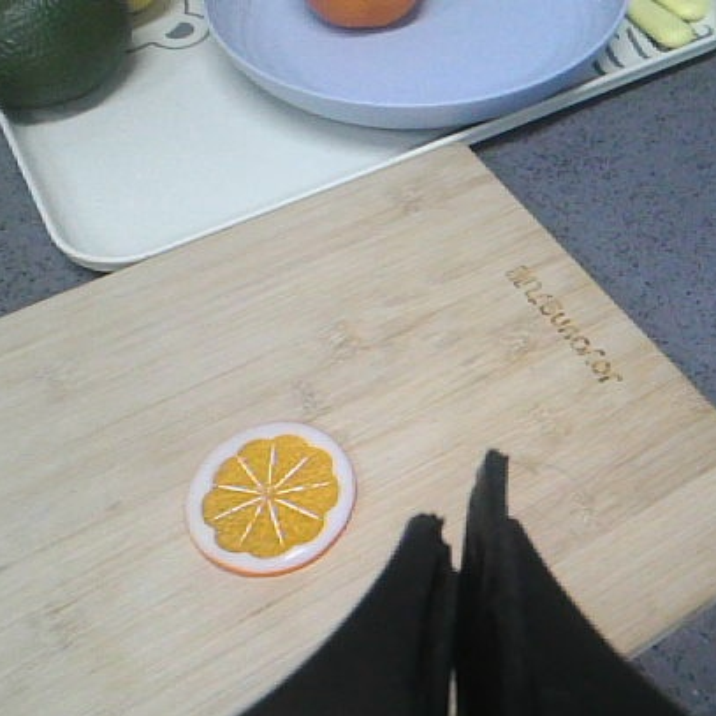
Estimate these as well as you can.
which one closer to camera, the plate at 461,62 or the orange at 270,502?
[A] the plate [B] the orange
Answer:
B
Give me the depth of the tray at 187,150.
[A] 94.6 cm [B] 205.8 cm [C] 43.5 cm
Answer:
C
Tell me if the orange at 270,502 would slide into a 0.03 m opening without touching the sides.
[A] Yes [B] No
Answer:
B
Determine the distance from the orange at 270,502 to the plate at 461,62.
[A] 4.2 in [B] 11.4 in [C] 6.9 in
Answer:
B
